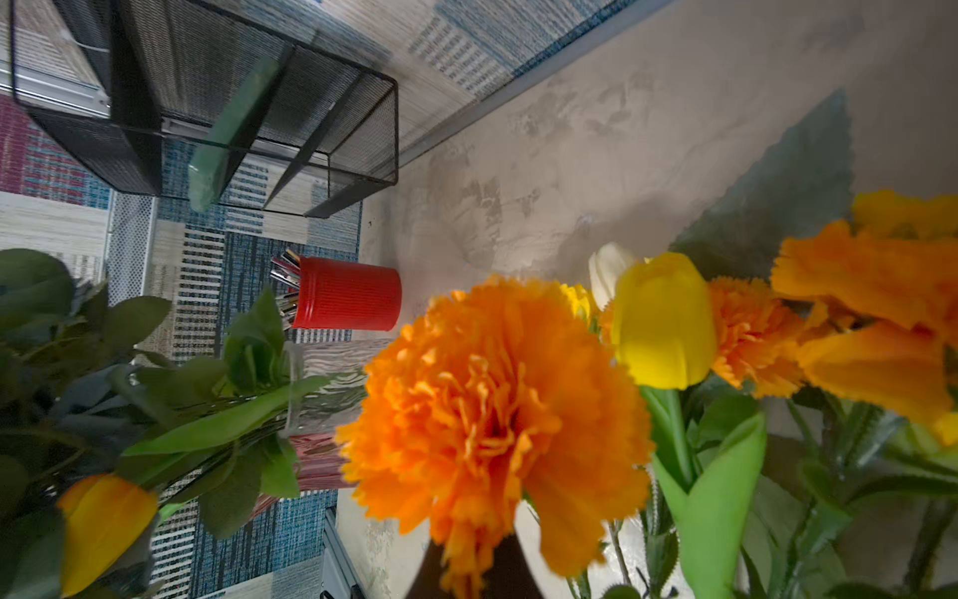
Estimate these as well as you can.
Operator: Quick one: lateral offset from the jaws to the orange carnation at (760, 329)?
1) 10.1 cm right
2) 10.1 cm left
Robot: 1
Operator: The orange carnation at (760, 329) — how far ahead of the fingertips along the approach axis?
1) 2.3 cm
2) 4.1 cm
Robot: 2
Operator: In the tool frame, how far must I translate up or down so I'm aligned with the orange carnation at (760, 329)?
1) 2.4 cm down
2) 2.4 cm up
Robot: 2
